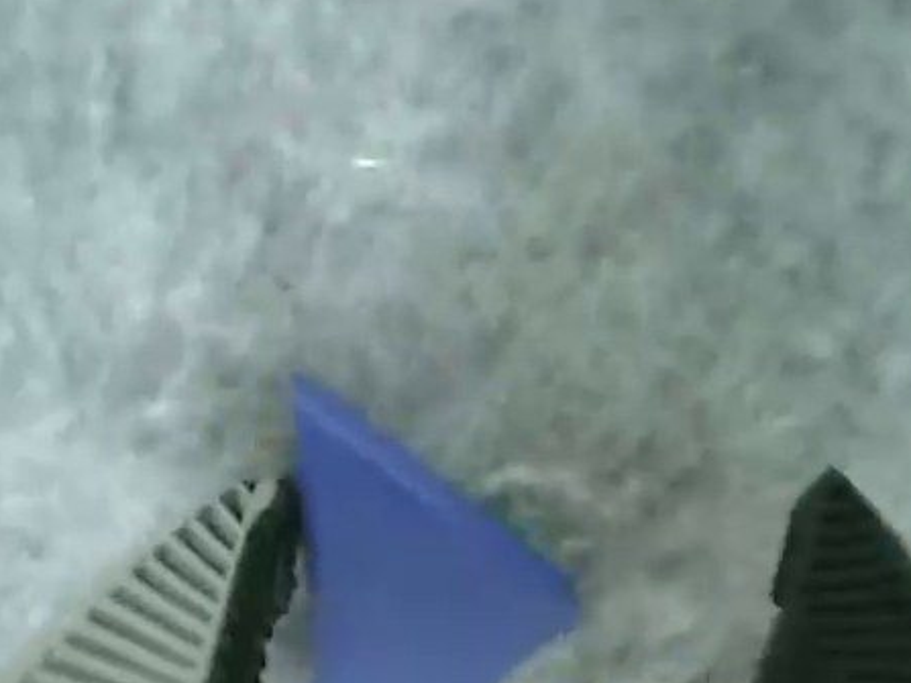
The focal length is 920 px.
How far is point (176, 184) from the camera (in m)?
0.096
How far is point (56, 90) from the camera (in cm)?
9.1
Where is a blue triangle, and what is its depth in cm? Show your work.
Location: (435, 600)
Opposite edges: (314, 602), (570, 582)
Size in the image = sqrt((570 - 314)**2 + (602 - 582)**2) = 257 px
Physical size ~ 3.2 cm
Depth = focal length * physical size / size in the image = 920 * 3.2 / 257 = 11.5 cm
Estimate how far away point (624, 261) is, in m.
0.105
